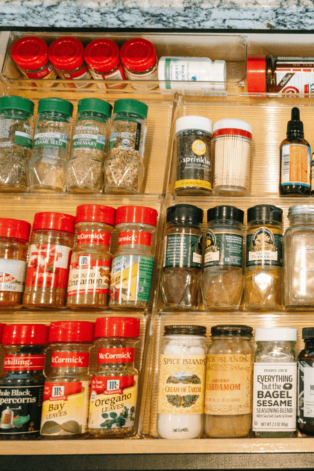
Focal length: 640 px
### Length of the short spice bottle at <115, 379>? Tell me briefly.
Looks like 0.111 meters.

### For the short spice bottle at <115, 379>, is its width over 0.03 meters?
yes

### Please estimate the real-world length of the white plastic cap at <276, 334>, taking its longest visible dimension. Answer in a sentence.
I'd say 0.039 meters.

### Estimate the actual length of the red plastic cap at <71, 331>. Answer in a sentence.
I'd guess 0.043 meters.

### Set the gripper width for the ground cinnamon jar at <91, 258>: how wide is it? Answer in a sentence.
I'd say 0.041 meters.

### I need the actual distance from the short spice bottle at <115, 379> to the red plastic cap at <71, 331>, not the on-screen one. Tell me briefly.
Estimated: 0.063 meters.

